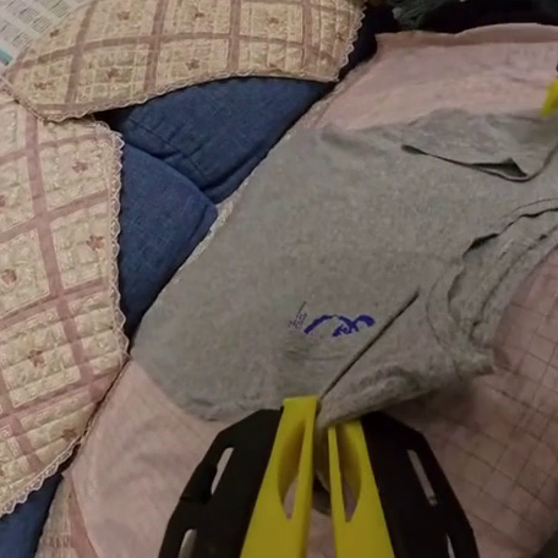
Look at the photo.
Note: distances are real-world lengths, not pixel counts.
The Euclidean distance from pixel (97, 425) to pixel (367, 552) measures 68.5 centimeters.
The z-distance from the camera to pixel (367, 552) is 5.4 centimeters.
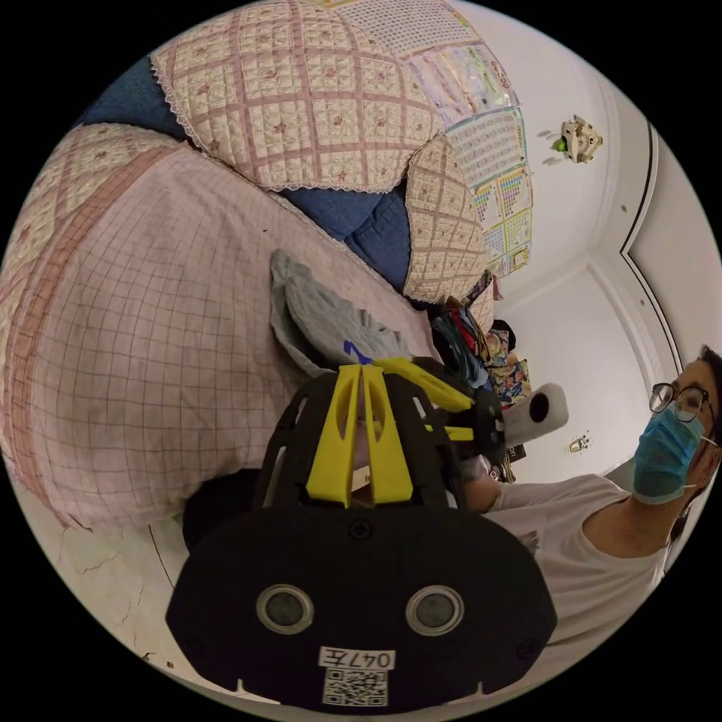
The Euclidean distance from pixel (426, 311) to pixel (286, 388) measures 110.0 centimeters.
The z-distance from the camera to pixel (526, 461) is 220.8 centimeters.
